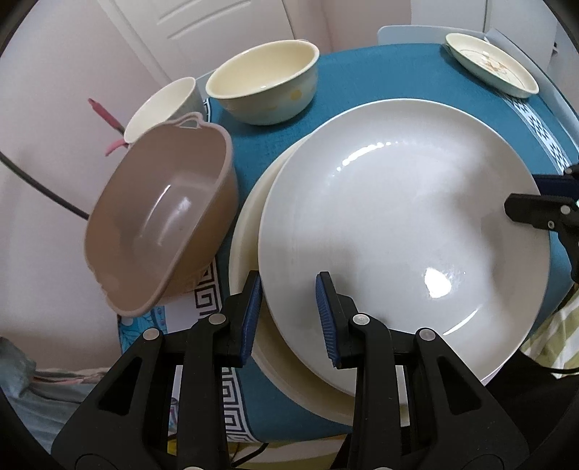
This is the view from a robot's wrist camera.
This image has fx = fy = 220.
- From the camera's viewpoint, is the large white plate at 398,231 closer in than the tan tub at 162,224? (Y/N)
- Y
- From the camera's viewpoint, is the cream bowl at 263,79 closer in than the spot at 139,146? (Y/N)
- N
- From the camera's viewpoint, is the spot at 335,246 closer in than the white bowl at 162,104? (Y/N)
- Y
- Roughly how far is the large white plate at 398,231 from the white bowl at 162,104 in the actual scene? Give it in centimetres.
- 36.3 cm
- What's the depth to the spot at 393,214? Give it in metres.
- 0.140 m
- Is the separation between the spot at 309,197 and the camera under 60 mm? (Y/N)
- N
